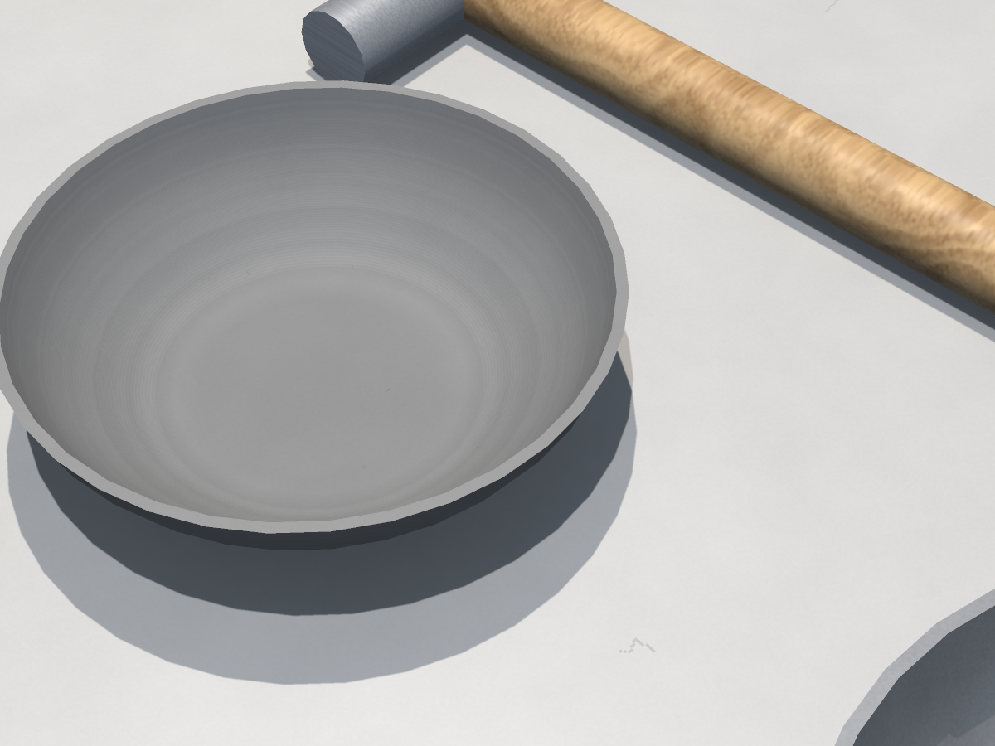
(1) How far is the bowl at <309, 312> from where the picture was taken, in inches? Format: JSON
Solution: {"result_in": 19.6}
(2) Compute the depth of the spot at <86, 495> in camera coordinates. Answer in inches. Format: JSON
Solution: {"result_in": 18.1}
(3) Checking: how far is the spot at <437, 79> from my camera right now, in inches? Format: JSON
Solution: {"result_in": 22.5}
